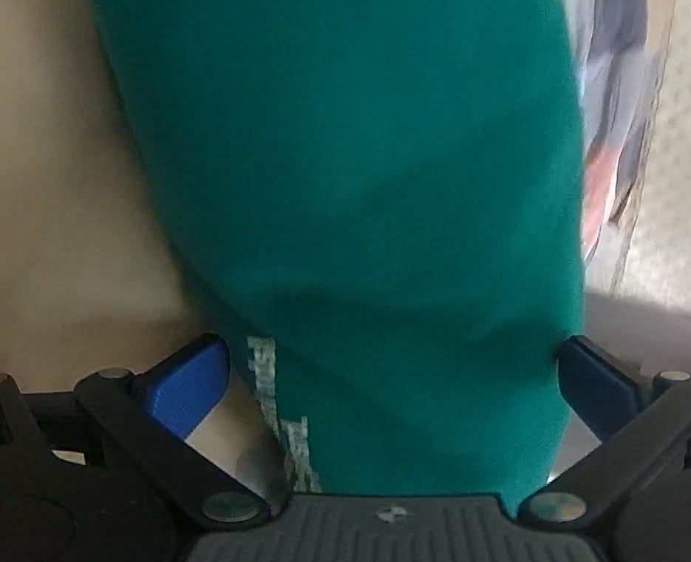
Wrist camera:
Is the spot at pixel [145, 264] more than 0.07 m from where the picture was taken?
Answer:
Yes.
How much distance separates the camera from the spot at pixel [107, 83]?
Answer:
Roughly 0.110 m.
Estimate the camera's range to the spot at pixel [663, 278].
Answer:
Roughly 1.384 m.
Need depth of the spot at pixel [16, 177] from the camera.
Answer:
Roughly 0.098 m.
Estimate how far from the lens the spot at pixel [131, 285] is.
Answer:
Roughly 0.137 m.
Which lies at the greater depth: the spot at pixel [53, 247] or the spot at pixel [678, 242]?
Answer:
The spot at pixel [678, 242].
